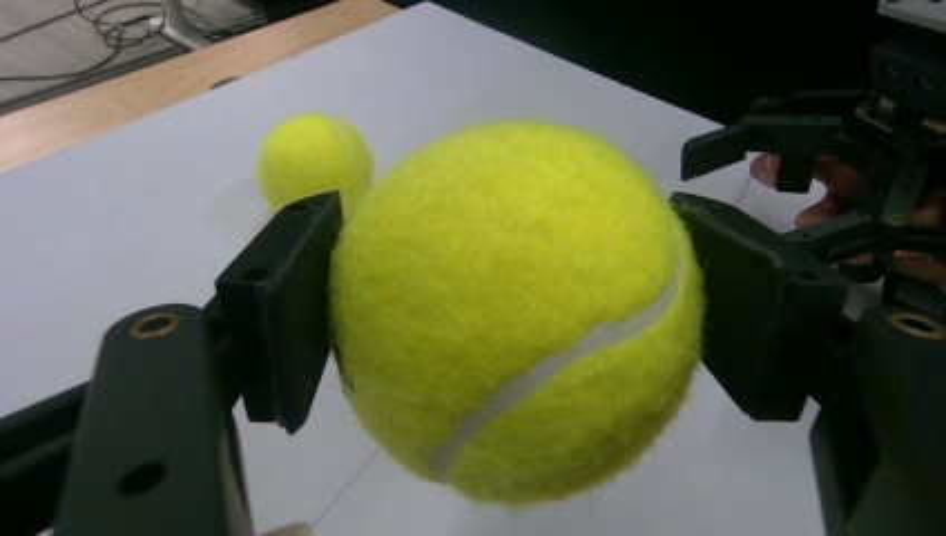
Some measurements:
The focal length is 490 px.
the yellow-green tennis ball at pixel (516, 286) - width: 2.1 in
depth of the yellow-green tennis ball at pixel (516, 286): 2.2 in
